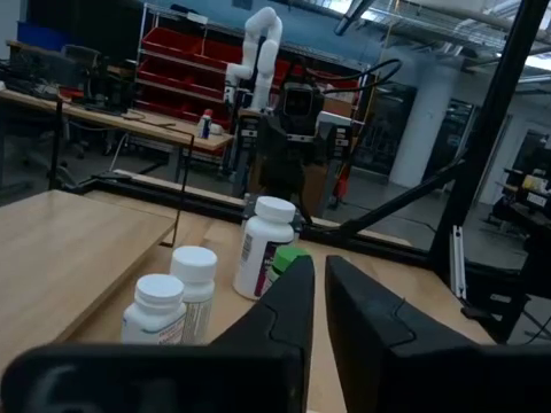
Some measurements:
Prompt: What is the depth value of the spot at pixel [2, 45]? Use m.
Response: 3.897 m, roughly.

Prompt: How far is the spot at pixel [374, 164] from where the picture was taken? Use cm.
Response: That's 463.5 cm.

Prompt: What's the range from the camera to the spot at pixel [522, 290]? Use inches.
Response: It's about 30.9 in away.

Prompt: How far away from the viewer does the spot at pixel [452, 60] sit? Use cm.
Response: About 432.0 cm from the camera.

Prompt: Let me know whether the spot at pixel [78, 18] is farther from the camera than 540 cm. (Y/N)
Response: N

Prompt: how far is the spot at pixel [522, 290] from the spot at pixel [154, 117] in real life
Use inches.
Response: approx 95.4 in

